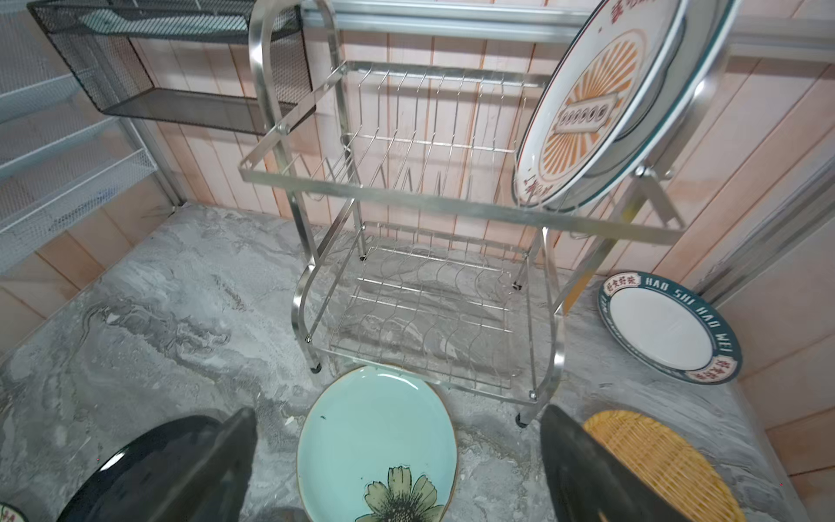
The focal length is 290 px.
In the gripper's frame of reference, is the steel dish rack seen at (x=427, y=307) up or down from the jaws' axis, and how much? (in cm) Move 22.9 cm down.
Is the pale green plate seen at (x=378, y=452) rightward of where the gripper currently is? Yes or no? no
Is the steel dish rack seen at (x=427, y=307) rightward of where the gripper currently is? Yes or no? yes
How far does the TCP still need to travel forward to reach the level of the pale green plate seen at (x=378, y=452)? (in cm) Around 17.2 cm to go.
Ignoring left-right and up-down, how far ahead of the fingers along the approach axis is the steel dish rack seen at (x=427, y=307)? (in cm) Approx. 38.1 cm.
